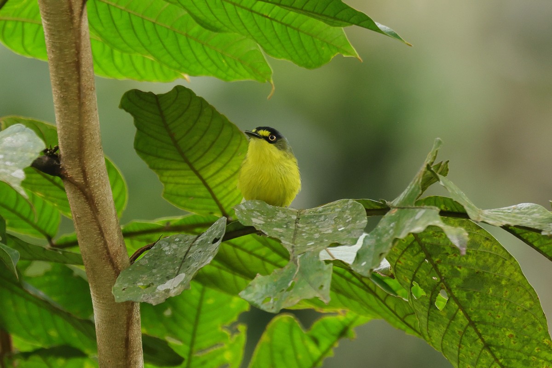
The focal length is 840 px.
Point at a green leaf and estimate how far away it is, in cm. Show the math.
Position in the image: (307, 223)
Edges: (239, 220), (364, 227)
Size in pixels = √((364 - 239)² + (227 - 220)²) = 125 px
Actual size ≈ 7.1 cm
Distance from the camera = focal length × actual size / size in pixels = 840 × 7.1 / 125 = 47.7 cm
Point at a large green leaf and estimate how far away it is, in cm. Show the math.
Position in the image: (188, 148)
Edges: (137, 90), (231, 212)
Size in pixels = √((231 - 137)² + (212 - 90)²) = 154 px
Actual size ≈ 10.9 cm
Distance from the camera = focal length × actual size / size in pixels = 840 × 10.9 / 154 = 59.5 cm
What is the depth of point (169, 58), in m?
0.639
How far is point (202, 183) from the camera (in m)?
0.611
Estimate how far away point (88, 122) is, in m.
0.501
